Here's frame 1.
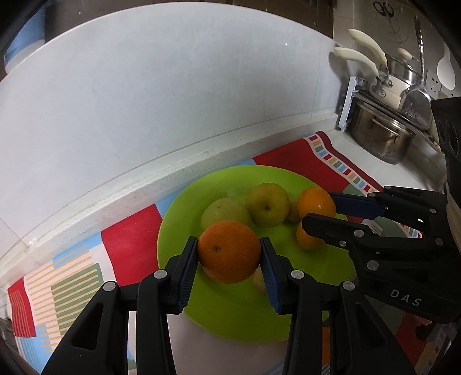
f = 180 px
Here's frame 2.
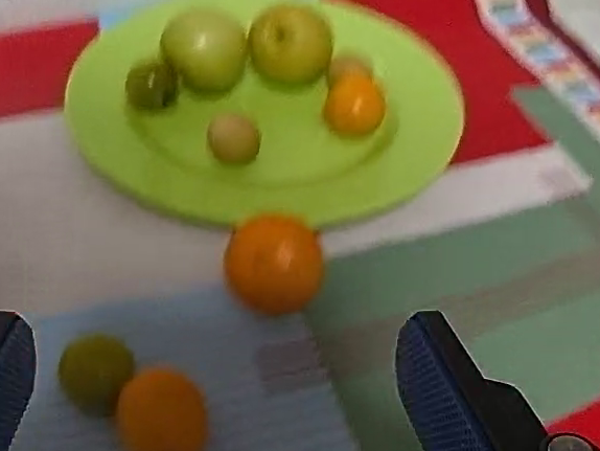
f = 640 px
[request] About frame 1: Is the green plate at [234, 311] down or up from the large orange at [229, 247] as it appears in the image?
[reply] down
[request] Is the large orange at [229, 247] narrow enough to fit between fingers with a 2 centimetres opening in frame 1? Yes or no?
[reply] No.
